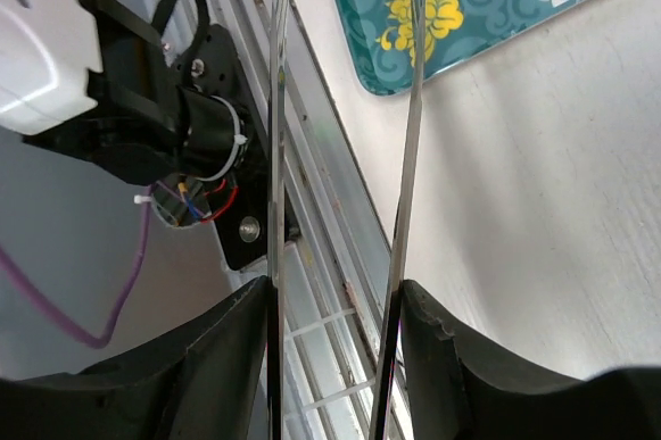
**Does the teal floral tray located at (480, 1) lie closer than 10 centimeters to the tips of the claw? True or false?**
false

